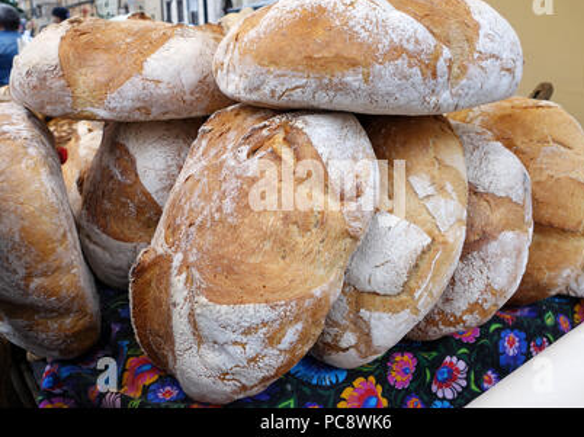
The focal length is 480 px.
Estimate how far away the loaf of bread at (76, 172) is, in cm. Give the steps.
Opposite edges: (102, 122), (74, 216)
Real size ≈ 29.8 cm
Apparent size = sqrt((102 - 74)^2 + (216 - 122)^2) = 98 px
Depth = focal length * real size / apparent size = 480 * 29.8 / 98 = 146.0 cm
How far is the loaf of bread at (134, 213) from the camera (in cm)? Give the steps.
Opposite edges: (181, 119), (108, 285)
Real size ≈ 42.2 cm
Apparent size = sqrt((181 - 108)^2 + (285 - 119)^2) = 181 px
Depth = focal length * real size / apparent size = 480 * 42.2 / 181 = 111.9 cm
